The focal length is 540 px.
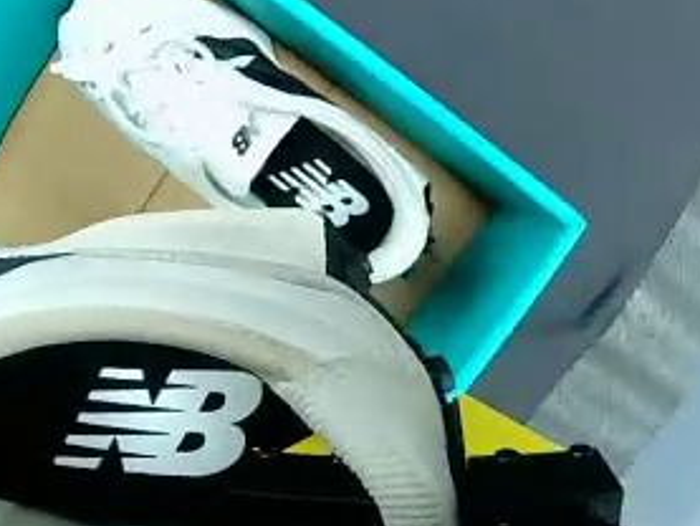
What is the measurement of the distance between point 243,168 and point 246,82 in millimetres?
47

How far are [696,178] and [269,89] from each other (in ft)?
1.138

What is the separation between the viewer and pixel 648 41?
354mm

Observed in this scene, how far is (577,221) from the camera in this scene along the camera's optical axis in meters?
0.240

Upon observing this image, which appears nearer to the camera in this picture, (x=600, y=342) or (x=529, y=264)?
(x=529, y=264)

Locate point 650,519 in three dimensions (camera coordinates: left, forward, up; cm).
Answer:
(-43.8, 65.9, -41.4)

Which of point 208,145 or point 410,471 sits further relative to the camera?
point 208,145

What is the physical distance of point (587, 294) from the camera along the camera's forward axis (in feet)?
1.277

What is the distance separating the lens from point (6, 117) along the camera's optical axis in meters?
0.359

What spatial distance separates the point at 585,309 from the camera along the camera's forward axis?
0.391 meters

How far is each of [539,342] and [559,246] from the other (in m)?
0.175

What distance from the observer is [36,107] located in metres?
0.366

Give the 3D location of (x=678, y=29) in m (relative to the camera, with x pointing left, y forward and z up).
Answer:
(-0.271, 0.351, 0.191)

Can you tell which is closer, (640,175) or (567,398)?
(640,175)

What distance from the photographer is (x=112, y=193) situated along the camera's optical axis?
376 mm

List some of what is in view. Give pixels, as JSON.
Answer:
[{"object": "white shoe", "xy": [56, 413]}]

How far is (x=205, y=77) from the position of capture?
273 mm

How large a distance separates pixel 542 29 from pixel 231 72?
0.236m
